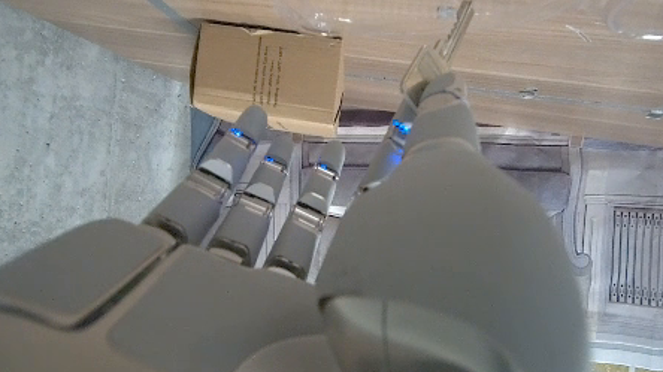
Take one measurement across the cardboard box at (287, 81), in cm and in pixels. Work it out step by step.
True size ≈ 15.3 cm
Opposite edges: (194, 68), (342, 89)
Size in pixels = √((342 - 194)² + (89 - 68)²) = 149 px
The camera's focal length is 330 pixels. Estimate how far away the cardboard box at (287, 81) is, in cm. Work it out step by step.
Depth = focal length × true size / size in pixels = 330 × 15.3 / 149 = 33.9 cm
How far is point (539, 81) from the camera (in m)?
0.386
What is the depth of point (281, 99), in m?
0.339
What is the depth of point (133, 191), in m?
0.654
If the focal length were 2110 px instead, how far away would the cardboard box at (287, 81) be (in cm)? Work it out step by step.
Depth = focal length × true size / size in pixels = 2110 × 15.3 / 149 = 216.7 cm
